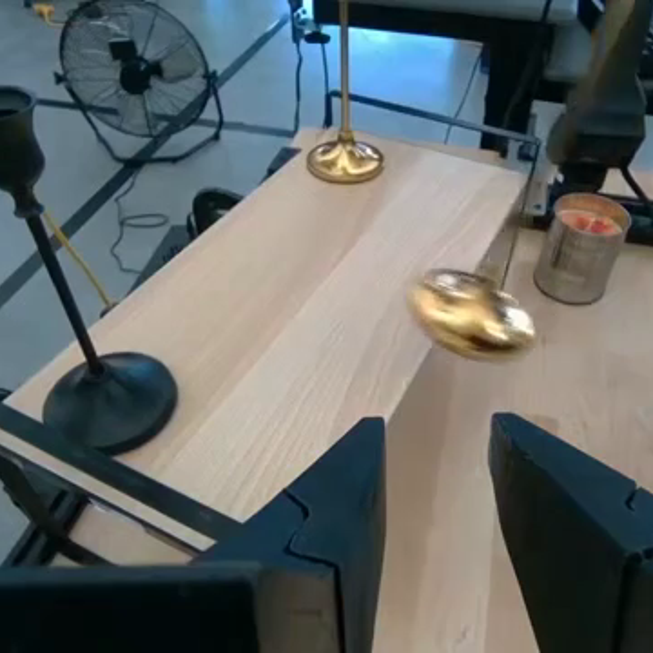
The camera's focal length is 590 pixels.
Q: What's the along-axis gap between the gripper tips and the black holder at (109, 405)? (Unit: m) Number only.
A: 0.186
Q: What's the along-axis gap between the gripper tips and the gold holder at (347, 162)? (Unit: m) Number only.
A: 0.429
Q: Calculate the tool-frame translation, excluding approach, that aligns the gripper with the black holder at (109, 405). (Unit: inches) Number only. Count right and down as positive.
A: [-6.1, 3.5]
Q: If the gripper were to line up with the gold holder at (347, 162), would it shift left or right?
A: left
